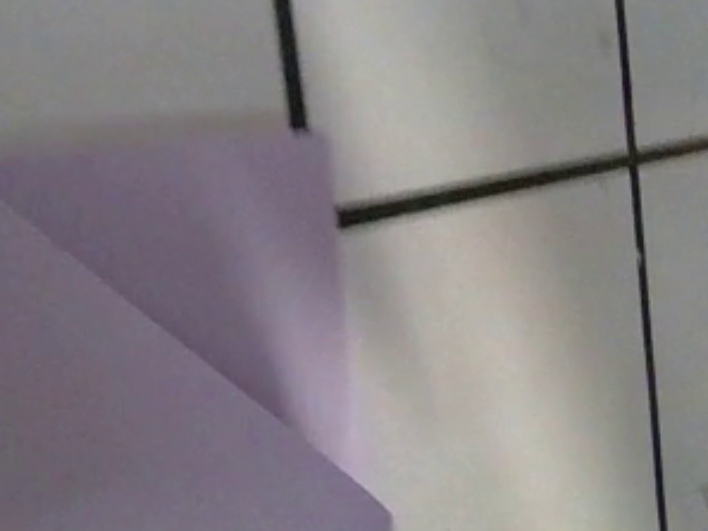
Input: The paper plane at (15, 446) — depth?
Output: 11.2 cm.
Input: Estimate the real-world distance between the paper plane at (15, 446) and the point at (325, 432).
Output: 5.2 cm.
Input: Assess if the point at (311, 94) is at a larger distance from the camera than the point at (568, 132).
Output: No.
